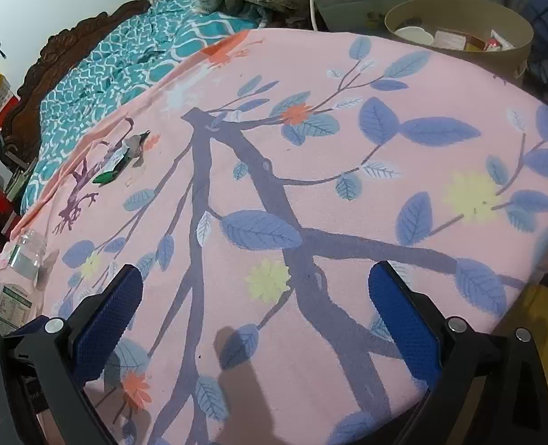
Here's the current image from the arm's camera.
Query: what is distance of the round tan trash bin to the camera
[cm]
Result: About 20.6 cm
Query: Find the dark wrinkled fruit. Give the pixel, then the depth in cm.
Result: Not in the image
